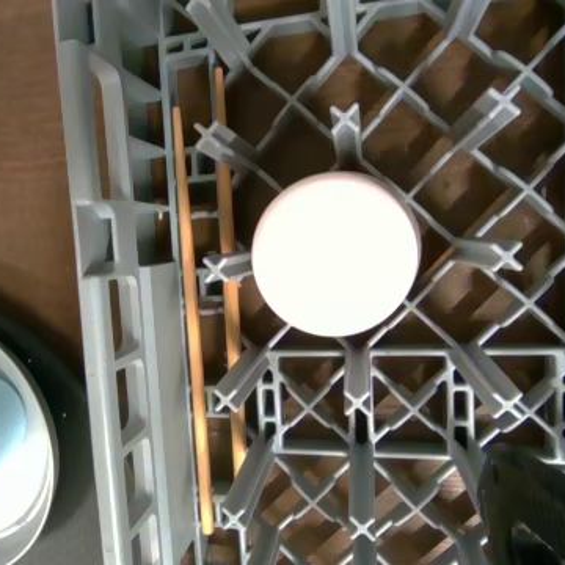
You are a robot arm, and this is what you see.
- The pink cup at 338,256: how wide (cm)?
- ~5.8cm
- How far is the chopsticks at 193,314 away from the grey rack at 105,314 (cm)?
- ~7.5cm
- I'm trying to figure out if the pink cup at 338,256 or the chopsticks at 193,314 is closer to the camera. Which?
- the pink cup
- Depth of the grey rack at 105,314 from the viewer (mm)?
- ~216mm
